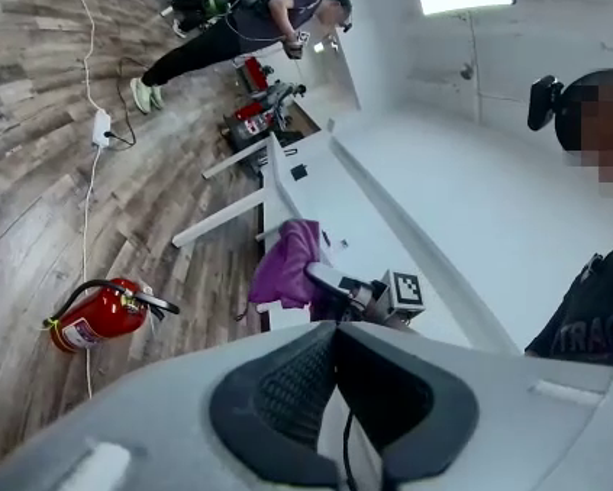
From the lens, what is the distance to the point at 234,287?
5.440 feet

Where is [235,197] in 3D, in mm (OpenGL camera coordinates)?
(-807, 525, -2404)

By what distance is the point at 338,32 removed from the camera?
2365 mm

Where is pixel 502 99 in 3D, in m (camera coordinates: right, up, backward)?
(2.022, 1.486, -1.442)

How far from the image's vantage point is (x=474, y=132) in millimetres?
1907

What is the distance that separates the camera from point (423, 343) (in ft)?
0.262

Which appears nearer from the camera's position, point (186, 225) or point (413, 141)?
point (186, 225)

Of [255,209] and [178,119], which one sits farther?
[255,209]

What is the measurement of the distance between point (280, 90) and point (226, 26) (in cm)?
368.0

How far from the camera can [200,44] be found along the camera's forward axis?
3.348 feet

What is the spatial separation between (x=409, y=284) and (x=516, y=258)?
1.346 m

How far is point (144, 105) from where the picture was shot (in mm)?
1207

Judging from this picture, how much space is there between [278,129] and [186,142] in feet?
9.821

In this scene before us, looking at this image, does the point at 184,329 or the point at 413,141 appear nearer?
the point at 184,329

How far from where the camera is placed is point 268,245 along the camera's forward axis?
2368mm

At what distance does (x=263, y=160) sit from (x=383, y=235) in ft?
7.890

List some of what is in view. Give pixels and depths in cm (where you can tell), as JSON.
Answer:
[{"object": "cloth", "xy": [290, 264], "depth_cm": 33.0}, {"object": "extinguisher", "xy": [97, 315]}]

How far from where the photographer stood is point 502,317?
909 mm
